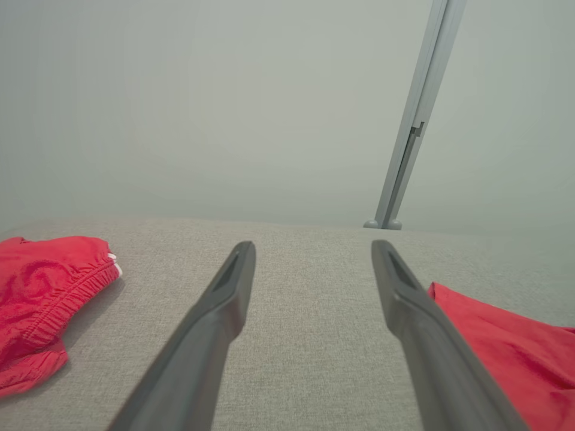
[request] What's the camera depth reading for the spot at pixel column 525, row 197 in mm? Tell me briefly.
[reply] The spot at pixel column 525, row 197 sits about 755mm away.
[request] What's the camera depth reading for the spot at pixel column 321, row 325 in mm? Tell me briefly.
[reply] The spot at pixel column 321, row 325 sits about 261mm away.
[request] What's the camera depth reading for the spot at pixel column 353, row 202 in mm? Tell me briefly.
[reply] The spot at pixel column 353, row 202 sits about 740mm away.
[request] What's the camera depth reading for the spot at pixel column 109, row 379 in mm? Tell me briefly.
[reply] The spot at pixel column 109, row 379 sits about 213mm away.
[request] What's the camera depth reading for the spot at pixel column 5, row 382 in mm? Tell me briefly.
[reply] The spot at pixel column 5, row 382 sits about 192mm away.
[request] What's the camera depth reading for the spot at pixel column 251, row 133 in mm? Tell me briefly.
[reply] The spot at pixel column 251, row 133 sits about 648mm away.
